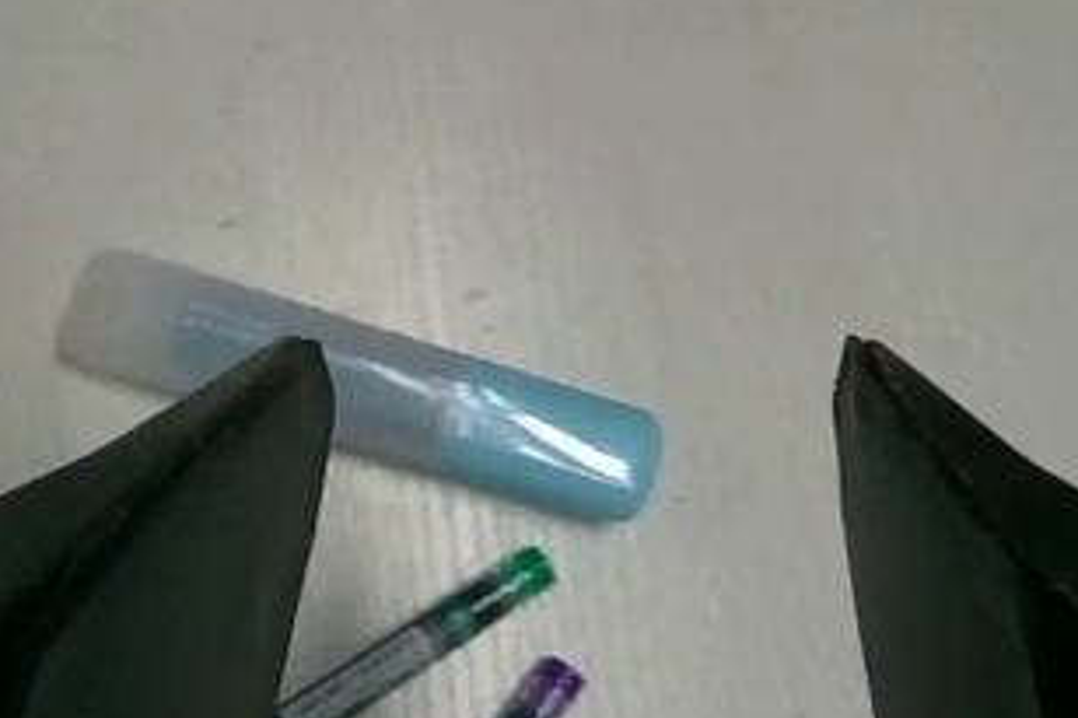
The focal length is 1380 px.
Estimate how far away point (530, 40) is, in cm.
31.6
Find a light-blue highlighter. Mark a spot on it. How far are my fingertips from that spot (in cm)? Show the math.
Where the fingertips would meet: pixel (579, 377), depth ≈ 14.9 cm
Light-blue highlighter: pixel (152, 323), depth ≈ 26.5 cm
Ahead = object depth - fingertip depth = 26.5 - 14.9 = 11.6 cm
Right of the fingertips ≈ -8.8 cm
Down from the fingertips ≈ 0.3 cm
Distance = √(ahead² + right² + down²) = √(11.6² + (-8.8)² + 0.3²) = 14.6 cm
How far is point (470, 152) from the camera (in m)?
0.303
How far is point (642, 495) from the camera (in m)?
0.277
